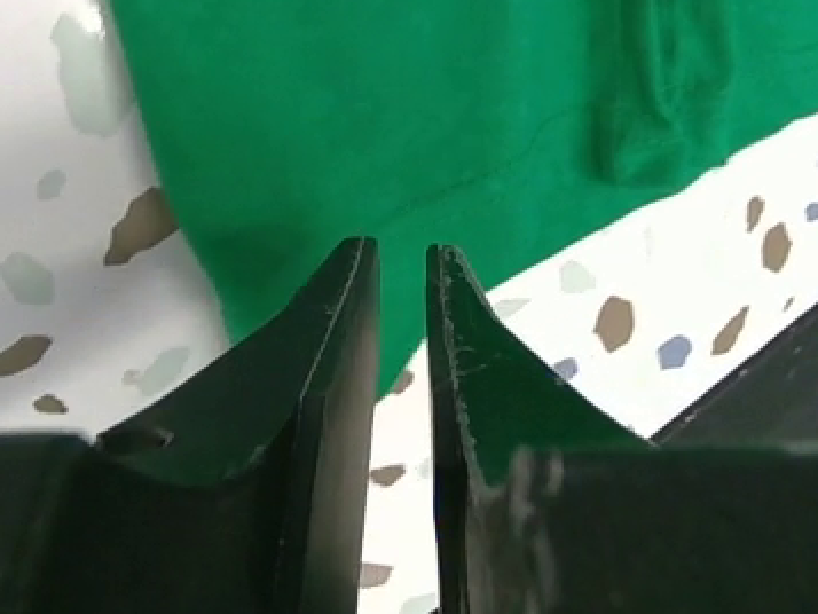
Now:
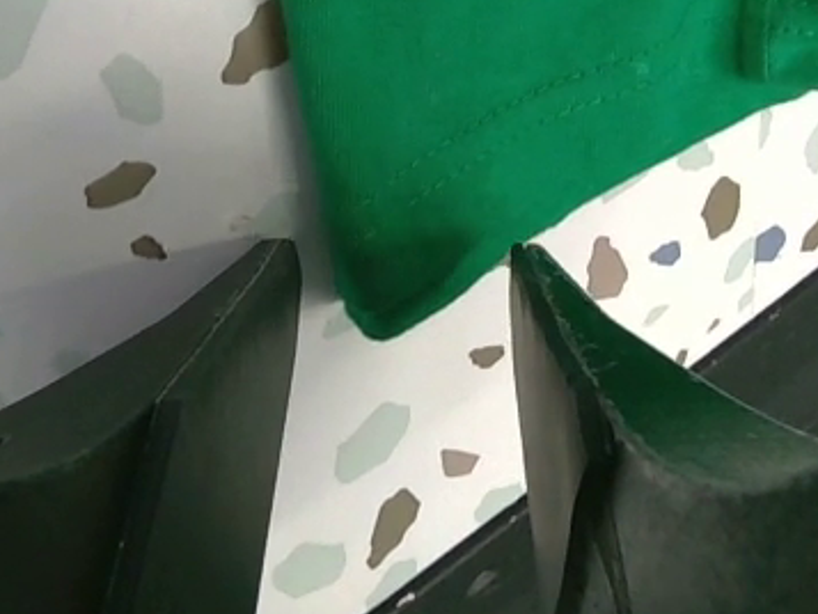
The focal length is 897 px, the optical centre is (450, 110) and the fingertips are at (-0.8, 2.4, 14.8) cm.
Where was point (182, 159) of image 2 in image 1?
[74, 329]
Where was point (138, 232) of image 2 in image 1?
[40, 392]
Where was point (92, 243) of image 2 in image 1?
[0, 405]
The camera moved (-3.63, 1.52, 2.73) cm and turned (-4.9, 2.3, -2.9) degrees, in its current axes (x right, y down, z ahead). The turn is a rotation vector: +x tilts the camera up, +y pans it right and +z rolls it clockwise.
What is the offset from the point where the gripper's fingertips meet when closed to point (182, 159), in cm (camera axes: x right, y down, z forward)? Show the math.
Same point in image 1: (74, 329)
Lens distortion: small
With the camera's turn undone = (74, 329) rotated by (4.9, -2.3, 2.9) degrees = (29, 232)
Shift in x = 29 − 182 = -153 px
Pixels from centre = 29 − 450 = -421 px
Depth = (focal length × move right − pixels from centre × move ahead) / shift = (897 × (-3.63) − (-421) × 2.73) / (-153) = (-3256.11 − (-1149.33)) / (-153) = -2106.78 / (-153) = 13.8 cm
Right of the camera = (x − centre x) × depth / focal length = (182 − 450) × 13.8 / 897 = -4.1 cm
Down from the camera = (y − centre y) × depth / focal length = (159 − 110) × 13.8 / 897 = 0.8 cm
From the fingertips = (right, down, depth) − fingertips = (-4.1, 0.8, 13.8) − (-0.8, 2.4, 14.8) = (-3.3, -1.6, -1.0) cm
Is that point where the fingertips would close? no
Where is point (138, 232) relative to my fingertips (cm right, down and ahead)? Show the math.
Same point in image 1: (40, 392)
Lens distortion: small
With the camera's turn undone = (40, 392) rotated by (4.9, -2.3, 2.9) degrees = (-7, 293)
Shift in x = -7 − 138 = -145 px
Pixels from centre = -7 − 450 = -457 px
Depth = (focal length × move right − pixels from centre × move ahead) / shift = (897 × (-3.63) − (-457) × 2.73) / (-145) = (-3256.11 − (-1247.61)) / (-145) = -2008.5 / (-145) = 13.9 cm
Right of the camera = (x − centre x) × depth / focal length = (138 − 450) × 13.9 / 897 = -4.8 cm
Down from the camera = (y − centre y) × depth / focal length = (232 − 110) × 13.9 / 897 = 1.9 cm
From the fingertips = (right, down, depth) − fingertips = (-4.8, 1.9, 13.9) − (-0.8, 2.4, 14.8) = (-4.0, -0.5, -0.9) cm
Is that point where the fingertips would close? maybe
